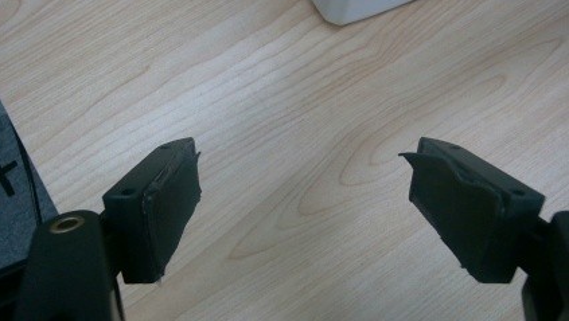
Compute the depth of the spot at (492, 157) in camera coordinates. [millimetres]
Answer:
179mm
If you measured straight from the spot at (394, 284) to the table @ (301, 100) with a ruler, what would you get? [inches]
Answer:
4.8in
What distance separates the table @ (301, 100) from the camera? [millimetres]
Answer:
183mm
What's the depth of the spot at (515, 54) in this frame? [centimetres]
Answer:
19.1cm
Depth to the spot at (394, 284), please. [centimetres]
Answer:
16.5cm
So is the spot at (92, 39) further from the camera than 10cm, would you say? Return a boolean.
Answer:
true
